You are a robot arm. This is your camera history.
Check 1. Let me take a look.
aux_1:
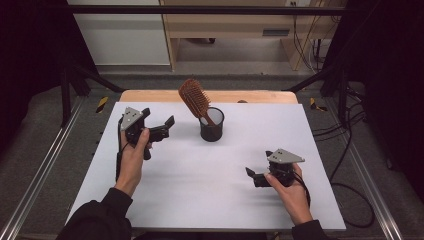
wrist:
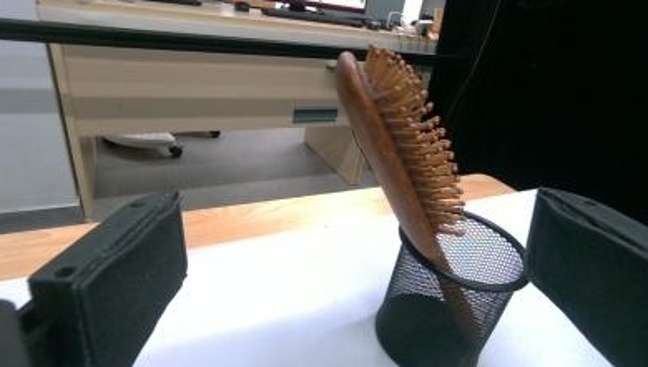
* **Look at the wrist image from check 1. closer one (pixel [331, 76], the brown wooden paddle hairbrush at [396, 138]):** the brown wooden paddle hairbrush at [396, 138]
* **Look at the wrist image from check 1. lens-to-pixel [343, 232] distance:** 0.41 m
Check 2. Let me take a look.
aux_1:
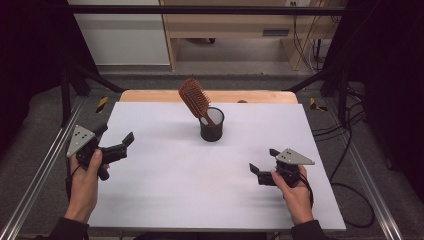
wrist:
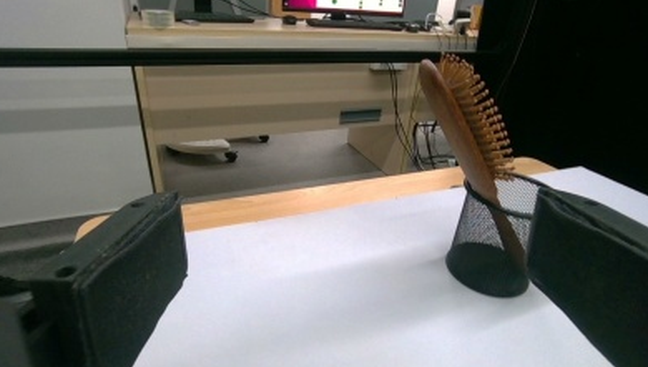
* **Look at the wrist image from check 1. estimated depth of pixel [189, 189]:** 1.58 m
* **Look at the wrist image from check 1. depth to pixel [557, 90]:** 1.30 m
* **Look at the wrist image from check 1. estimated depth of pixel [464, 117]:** 1.42 m
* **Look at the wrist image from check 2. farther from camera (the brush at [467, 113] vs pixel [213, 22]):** pixel [213, 22]
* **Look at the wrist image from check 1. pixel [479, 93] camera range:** 1.40 m
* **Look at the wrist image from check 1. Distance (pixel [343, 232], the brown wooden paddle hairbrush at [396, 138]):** 0.24 m
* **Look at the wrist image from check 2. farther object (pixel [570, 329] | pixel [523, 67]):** pixel [523, 67]
